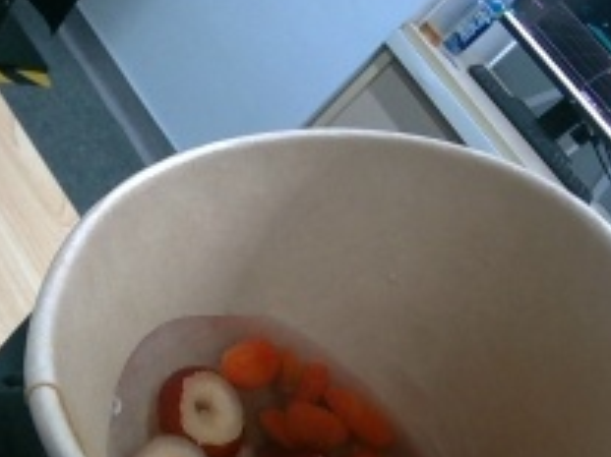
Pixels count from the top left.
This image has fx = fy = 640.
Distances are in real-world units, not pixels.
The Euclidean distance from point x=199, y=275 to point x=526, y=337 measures 5 cm.
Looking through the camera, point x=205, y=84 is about 166 cm away.
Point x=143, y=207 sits 9 cm from the camera.
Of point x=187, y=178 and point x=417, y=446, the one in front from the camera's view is point x=187, y=178.
